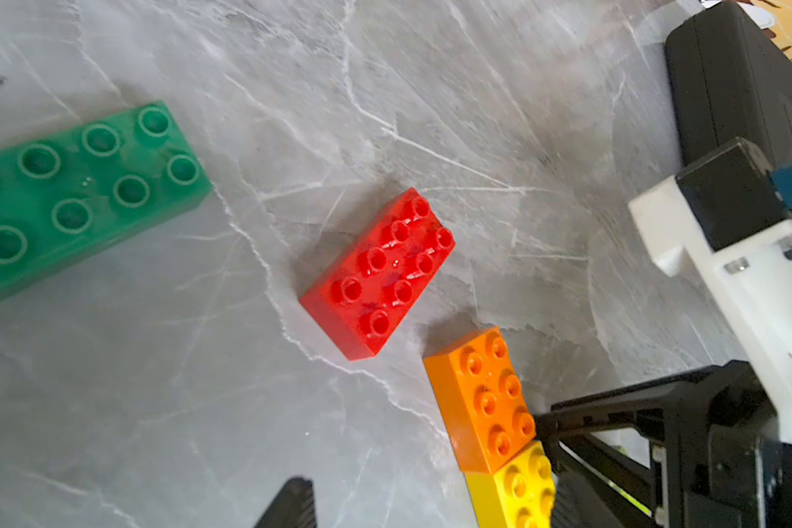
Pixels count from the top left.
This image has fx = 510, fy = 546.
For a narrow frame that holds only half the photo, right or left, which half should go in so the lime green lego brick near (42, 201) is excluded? right
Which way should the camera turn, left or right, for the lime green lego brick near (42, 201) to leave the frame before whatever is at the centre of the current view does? right
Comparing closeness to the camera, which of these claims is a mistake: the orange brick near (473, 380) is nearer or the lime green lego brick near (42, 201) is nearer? the orange brick is nearer
